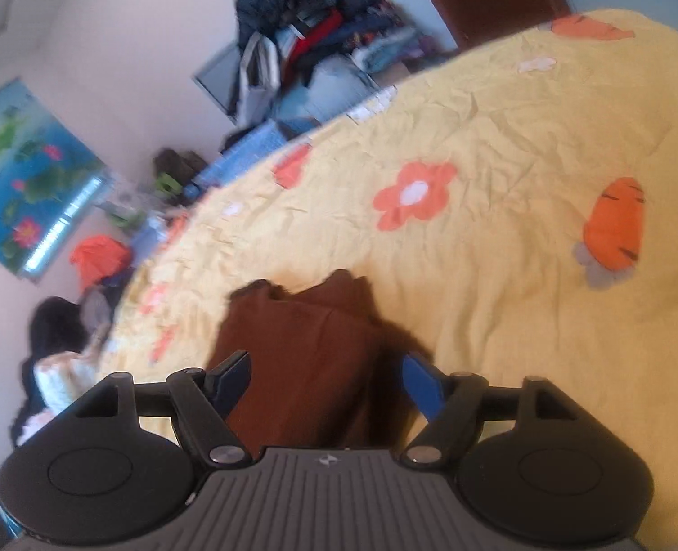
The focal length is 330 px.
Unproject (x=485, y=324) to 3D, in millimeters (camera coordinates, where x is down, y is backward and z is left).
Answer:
(31, -201, -95)

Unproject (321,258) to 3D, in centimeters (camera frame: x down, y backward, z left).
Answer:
(-1.8, -35.3, 1.8)

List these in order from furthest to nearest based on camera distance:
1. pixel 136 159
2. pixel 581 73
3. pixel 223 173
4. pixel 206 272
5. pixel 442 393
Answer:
pixel 136 159, pixel 223 173, pixel 206 272, pixel 581 73, pixel 442 393

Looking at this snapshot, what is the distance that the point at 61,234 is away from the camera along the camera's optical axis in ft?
5.822

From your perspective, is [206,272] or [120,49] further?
[120,49]

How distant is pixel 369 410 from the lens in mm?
187

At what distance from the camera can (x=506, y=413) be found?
7.6 centimetres

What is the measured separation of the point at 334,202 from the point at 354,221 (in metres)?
0.065

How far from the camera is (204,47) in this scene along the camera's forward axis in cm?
195.4

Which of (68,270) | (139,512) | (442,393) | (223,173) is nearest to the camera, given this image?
(139,512)

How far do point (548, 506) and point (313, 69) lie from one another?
2.033m

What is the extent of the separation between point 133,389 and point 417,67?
2150 millimetres

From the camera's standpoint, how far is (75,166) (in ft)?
6.270

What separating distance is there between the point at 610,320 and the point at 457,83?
0.406m

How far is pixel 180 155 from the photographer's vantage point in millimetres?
2647

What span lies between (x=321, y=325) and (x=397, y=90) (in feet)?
1.531

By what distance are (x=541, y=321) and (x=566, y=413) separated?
12.9 centimetres

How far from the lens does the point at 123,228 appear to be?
2121mm

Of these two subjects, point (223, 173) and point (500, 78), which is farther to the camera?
point (223, 173)

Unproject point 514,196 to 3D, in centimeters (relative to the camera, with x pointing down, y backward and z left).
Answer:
(-6.5, -24.4, -14.5)

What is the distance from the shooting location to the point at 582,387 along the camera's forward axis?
139mm

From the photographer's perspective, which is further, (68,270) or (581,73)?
(68,270)

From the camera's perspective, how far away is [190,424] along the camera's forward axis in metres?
0.064
